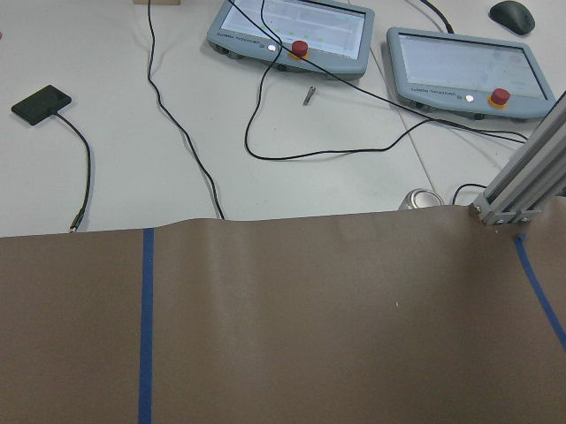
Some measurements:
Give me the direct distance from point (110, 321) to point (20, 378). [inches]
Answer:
Just about 3.1 inches.
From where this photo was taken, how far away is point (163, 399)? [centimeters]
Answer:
Looks like 33.4 centimeters.
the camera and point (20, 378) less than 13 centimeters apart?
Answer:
nope
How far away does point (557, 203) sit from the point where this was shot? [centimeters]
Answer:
Roughly 50.3 centimeters from the viewpoint.
